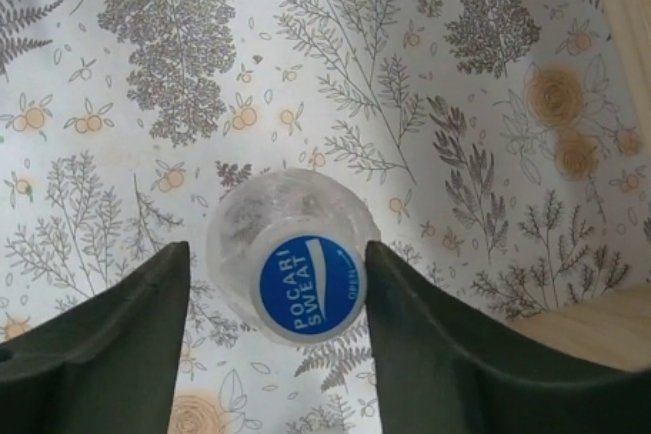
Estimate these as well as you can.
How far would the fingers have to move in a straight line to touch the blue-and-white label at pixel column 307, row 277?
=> 0.7 inches, roughly.
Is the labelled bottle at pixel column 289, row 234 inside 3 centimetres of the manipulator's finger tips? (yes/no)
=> Yes.
